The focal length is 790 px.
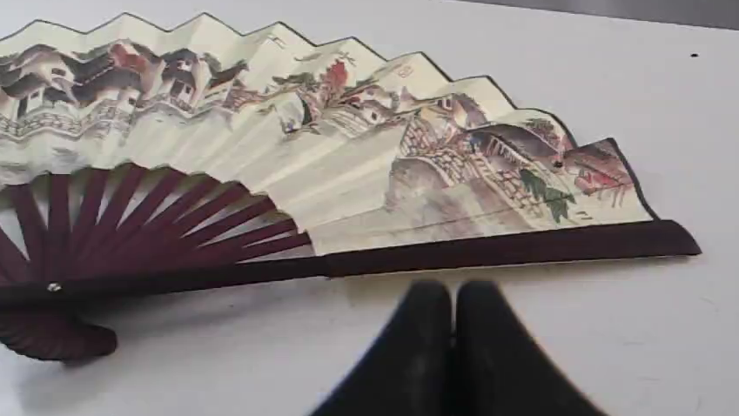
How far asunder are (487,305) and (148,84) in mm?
460

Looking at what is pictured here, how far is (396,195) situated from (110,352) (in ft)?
0.52

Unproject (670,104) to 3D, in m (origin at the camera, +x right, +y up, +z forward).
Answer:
(0.212, 0.073, 0.534)

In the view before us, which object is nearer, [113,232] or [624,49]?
[113,232]

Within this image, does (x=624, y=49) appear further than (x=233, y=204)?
Yes

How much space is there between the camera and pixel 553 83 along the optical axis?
55.4cm

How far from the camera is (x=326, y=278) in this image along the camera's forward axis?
1.284 ft

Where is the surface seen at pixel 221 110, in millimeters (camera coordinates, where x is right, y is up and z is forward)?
(-92, 61, 501)

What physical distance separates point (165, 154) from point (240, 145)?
0.04 m

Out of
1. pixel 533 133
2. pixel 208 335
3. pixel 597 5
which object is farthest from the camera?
pixel 597 5

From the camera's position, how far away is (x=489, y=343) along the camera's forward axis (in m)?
0.09

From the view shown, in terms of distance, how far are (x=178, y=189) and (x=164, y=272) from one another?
7.2 centimetres

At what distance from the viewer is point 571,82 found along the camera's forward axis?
0.56 metres

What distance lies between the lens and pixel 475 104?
1.697ft

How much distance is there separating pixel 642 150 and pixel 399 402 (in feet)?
1.46

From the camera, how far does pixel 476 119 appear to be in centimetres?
50.1

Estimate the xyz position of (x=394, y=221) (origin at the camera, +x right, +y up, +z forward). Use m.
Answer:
(0.013, -0.007, 0.414)

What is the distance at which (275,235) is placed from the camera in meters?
0.40

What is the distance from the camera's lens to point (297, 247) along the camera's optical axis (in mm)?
397

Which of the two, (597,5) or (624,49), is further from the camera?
(597,5)

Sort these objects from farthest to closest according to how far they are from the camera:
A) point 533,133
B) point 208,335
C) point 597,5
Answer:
point 597,5
point 533,133
point 208,335

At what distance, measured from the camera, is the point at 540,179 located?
44.4 cm

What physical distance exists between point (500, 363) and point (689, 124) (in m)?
0.48
